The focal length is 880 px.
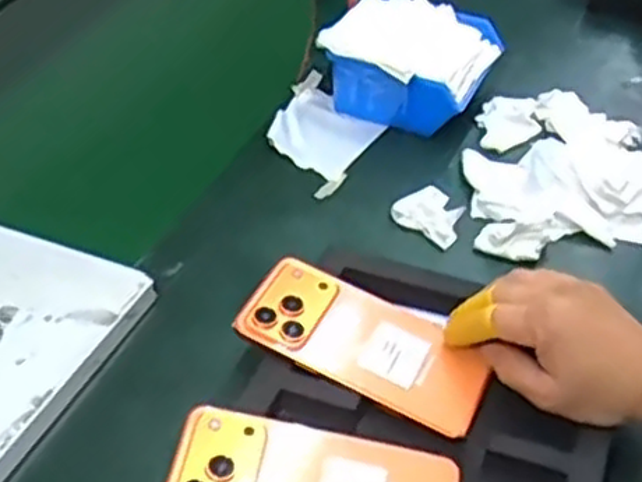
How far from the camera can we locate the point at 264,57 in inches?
69.04

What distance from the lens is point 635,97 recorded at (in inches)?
31.93

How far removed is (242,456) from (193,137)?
1463 mm

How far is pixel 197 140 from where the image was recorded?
190.6 cm

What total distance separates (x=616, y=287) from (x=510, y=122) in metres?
0.194

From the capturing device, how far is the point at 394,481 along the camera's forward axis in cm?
51.0

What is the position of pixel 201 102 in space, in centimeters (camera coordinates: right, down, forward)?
(-25.0, -29.1, 185.8)

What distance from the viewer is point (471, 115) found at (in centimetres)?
82.3

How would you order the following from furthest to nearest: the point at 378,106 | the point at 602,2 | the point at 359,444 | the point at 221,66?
1. the point at 221,66
2. the point at 602,2
3. the point at 378,106
4. the point at 359,444

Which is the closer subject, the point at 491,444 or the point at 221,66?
the point at 491,444

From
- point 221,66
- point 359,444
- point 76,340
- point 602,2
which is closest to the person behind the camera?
point 359,444

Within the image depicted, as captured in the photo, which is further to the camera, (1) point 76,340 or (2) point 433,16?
(2) point 433,16

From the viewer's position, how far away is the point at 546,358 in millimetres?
518

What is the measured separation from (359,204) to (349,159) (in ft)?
0.209

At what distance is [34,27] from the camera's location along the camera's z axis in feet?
5.796

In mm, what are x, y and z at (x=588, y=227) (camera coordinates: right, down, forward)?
(213, -11, 693)

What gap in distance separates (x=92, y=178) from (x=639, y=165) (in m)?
1.486

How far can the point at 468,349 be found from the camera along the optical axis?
570 mm

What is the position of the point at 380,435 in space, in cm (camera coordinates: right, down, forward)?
(3.7, 11.9, 53.8)

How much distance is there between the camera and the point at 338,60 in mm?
782

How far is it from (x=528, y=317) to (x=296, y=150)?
1.052ft

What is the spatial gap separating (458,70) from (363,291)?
0.260 m

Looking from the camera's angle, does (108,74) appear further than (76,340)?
Yes
